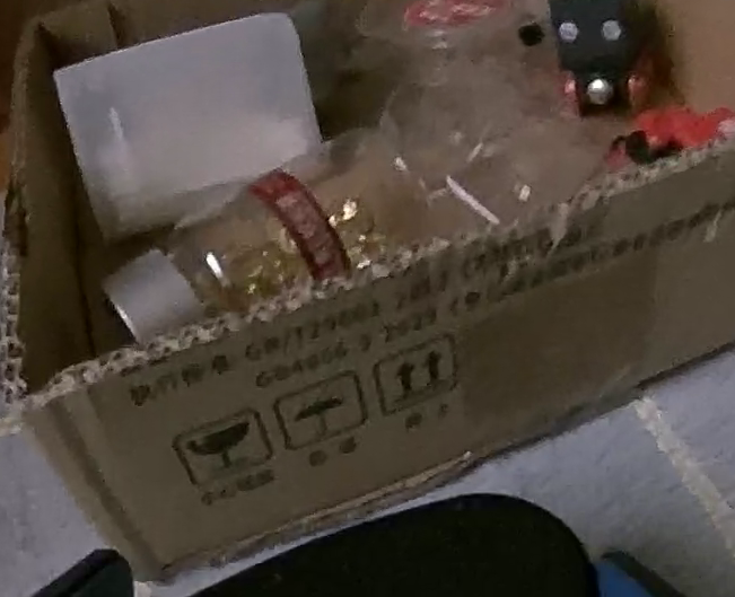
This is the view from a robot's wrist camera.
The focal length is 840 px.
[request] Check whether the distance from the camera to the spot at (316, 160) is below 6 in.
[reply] No
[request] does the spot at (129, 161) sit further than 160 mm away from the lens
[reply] Yes
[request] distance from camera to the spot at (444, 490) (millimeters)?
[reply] 226 mm
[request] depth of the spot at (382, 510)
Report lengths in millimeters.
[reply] 224 mm
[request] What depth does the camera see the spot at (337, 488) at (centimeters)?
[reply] 21.3 cm
